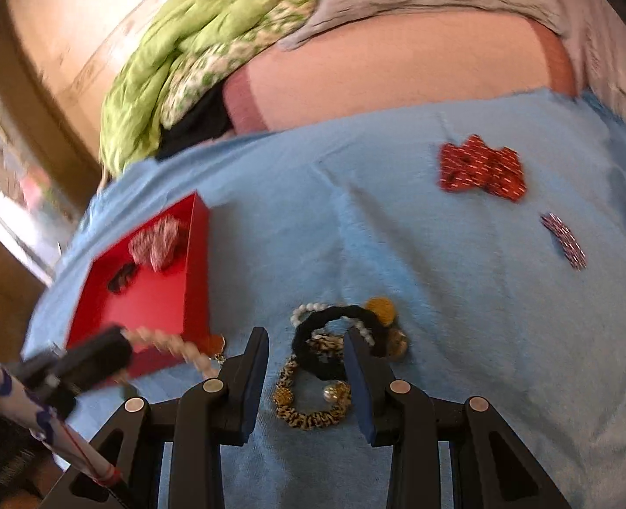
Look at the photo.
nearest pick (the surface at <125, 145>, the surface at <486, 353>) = surface at <486, 353>
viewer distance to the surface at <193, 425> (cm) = 6
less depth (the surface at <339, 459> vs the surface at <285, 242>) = surface at <339, 459>
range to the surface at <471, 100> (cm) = 37
